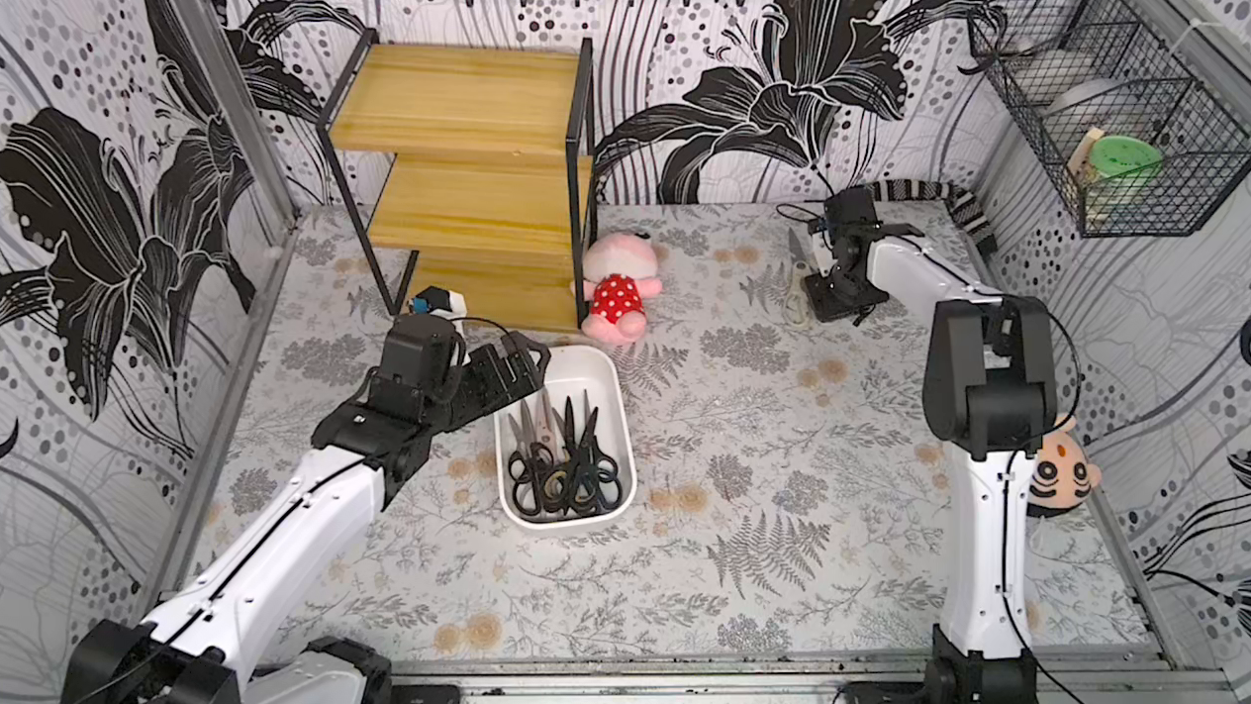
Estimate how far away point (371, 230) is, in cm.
97.2
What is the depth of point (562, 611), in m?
0.830
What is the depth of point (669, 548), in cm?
87.2
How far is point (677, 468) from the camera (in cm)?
93.4
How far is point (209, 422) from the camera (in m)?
1.042
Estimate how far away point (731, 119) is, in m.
1.143
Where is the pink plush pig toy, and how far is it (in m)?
(620, 268), 1.072 m
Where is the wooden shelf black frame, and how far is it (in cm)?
(492, 149), 81.0 cm
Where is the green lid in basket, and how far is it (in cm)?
(1110, 156), 80.9 cm
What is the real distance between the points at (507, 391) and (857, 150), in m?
0.771
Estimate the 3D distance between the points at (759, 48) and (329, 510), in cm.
85.2
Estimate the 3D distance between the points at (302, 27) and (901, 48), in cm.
86.0
